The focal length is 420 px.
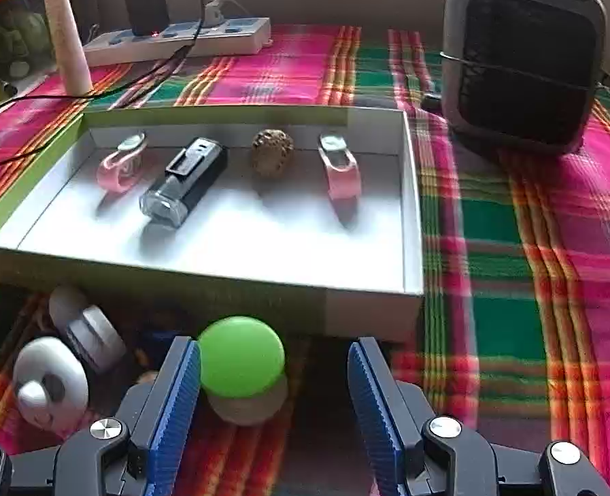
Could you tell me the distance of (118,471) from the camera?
6.6 centimetres

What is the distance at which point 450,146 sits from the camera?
0.938 ft

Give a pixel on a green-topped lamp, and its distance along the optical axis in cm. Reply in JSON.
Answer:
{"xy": [240, 358], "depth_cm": 14.4}

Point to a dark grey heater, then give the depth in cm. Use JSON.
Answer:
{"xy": [521, 59], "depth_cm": 23.1}

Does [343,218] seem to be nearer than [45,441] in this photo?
No

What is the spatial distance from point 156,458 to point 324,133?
0.729 feet

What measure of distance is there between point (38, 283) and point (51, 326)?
0.027m

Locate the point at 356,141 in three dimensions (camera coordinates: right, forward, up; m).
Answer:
(0.034, 0.270, 0.070)

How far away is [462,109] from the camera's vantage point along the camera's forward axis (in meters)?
0.273

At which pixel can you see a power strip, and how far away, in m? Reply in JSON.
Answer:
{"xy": [179, 39], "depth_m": 0.430}

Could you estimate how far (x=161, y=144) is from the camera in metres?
0.291

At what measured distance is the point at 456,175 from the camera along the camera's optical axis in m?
0.262

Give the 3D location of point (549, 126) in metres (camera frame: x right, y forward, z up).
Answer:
(0.175, 0.251, 0.084)

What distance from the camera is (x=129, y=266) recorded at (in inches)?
6.54

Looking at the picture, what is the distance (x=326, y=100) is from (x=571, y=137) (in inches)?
7.76

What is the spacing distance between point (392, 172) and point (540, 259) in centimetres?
10.8

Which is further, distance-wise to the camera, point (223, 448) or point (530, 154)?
point (530, 154)

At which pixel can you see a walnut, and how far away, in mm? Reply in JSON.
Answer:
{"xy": [273, 152], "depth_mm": 243}

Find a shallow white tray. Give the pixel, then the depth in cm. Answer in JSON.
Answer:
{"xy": [199, 280], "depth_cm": 16.5}

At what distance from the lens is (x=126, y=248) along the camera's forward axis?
224 mm

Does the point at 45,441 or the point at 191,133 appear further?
the point at 191,133

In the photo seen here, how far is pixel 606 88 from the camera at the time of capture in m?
0.397
